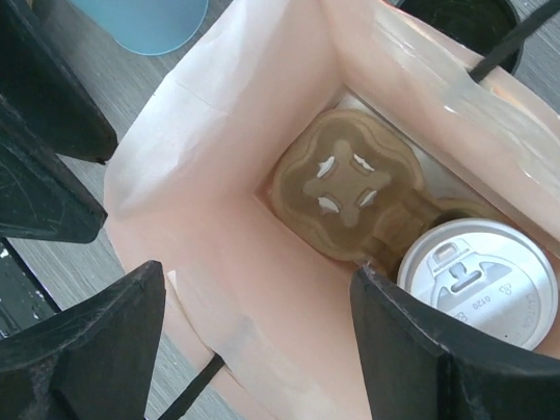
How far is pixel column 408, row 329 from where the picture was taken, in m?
Estimated at 0.092 m.

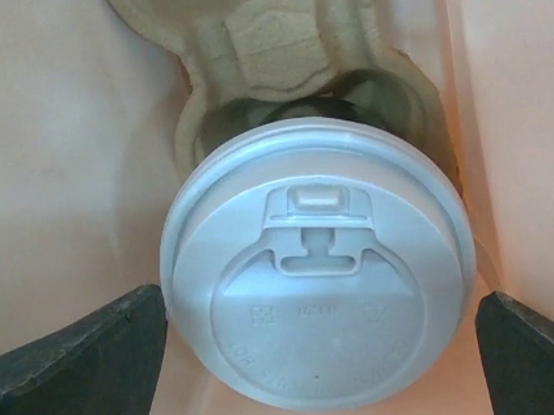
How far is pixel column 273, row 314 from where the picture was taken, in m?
Estimated at 0.139 m.

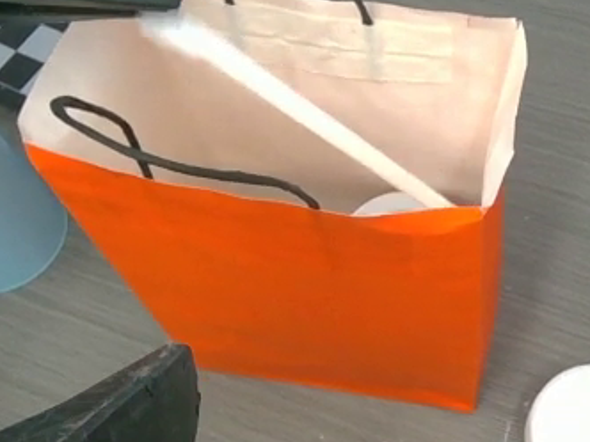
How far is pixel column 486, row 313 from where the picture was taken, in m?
Estimated at 0.411 m.

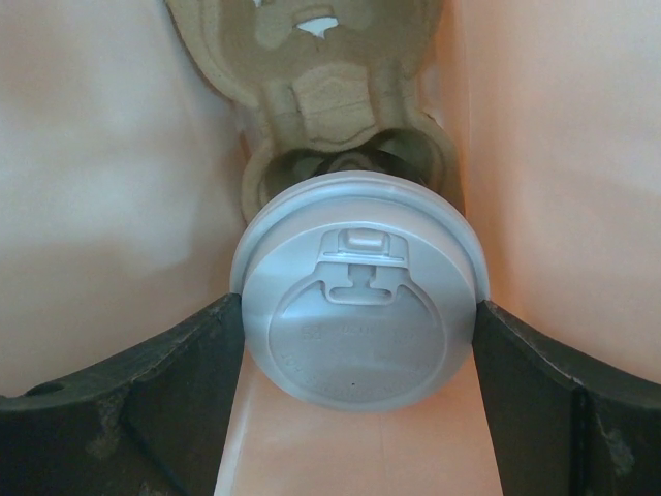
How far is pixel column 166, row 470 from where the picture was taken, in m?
Estimated at 0.092 m.

